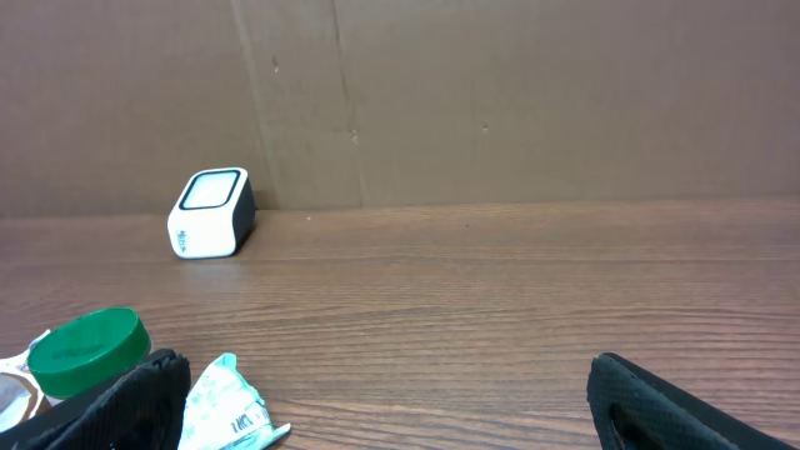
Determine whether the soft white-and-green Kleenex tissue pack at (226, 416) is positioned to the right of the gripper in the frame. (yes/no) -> no
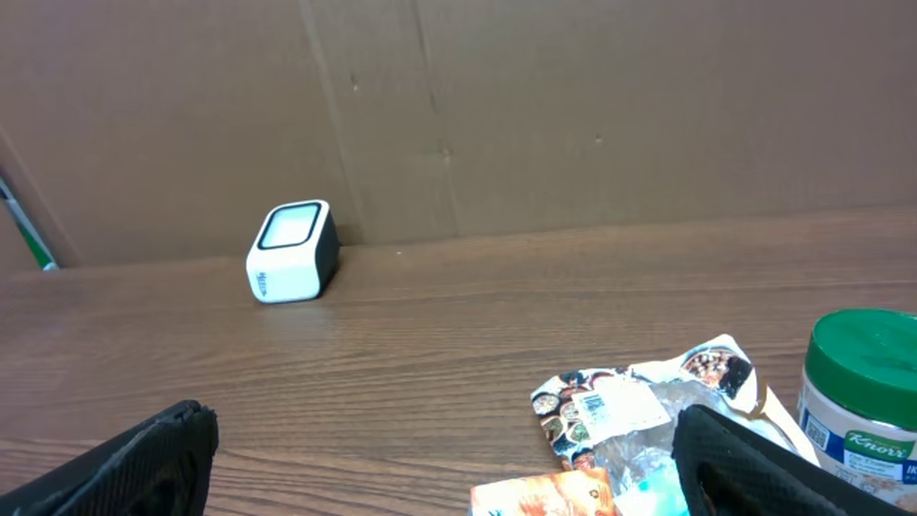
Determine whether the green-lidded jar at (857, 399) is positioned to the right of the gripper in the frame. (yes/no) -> yes
